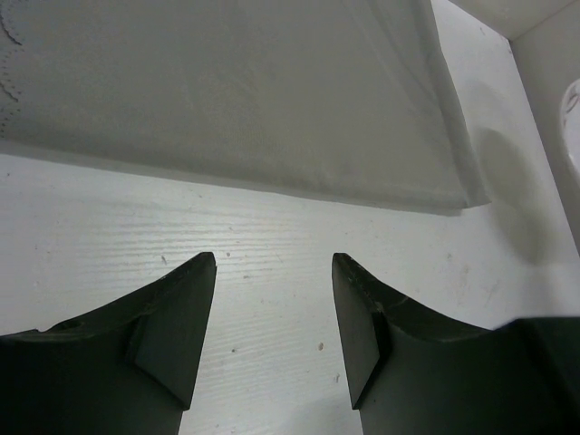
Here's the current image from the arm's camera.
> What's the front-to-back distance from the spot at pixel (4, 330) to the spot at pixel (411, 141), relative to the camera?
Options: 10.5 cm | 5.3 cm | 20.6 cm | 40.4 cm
20.6 cm
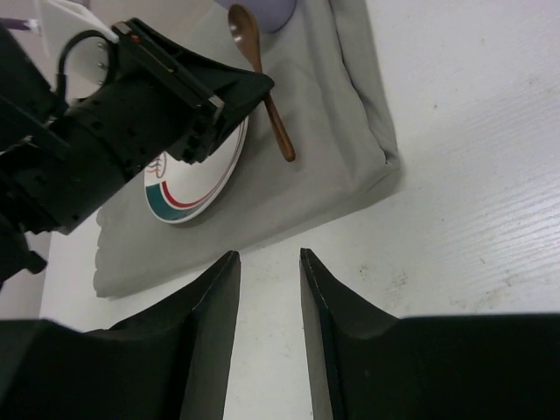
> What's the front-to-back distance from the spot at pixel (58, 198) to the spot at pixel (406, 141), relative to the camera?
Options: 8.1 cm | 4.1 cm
8.1 cm
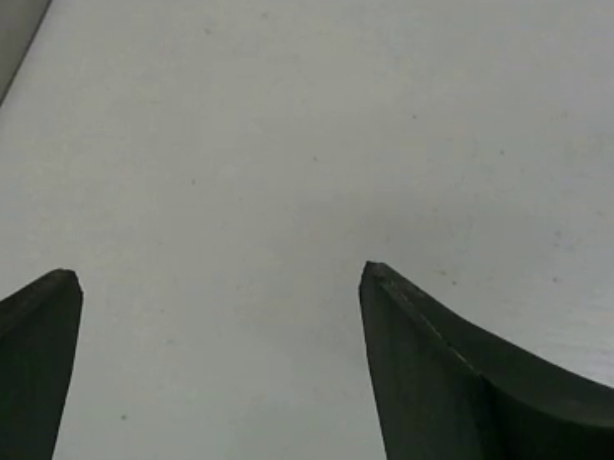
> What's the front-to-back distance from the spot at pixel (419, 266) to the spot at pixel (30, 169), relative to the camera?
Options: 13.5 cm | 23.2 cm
13.5 cm
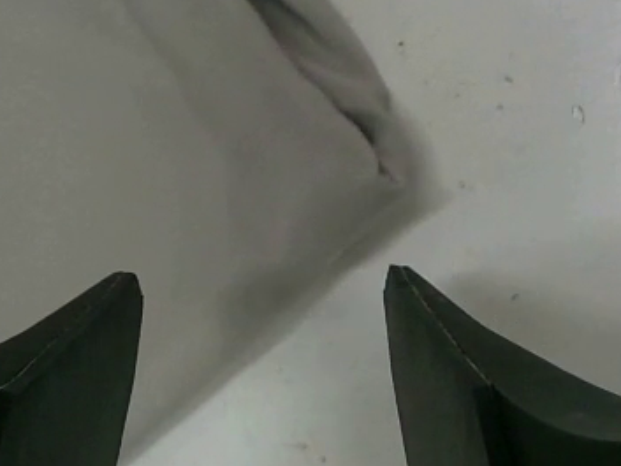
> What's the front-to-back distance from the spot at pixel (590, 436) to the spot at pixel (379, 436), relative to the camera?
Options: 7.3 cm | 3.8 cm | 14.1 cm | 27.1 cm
14.1 cm
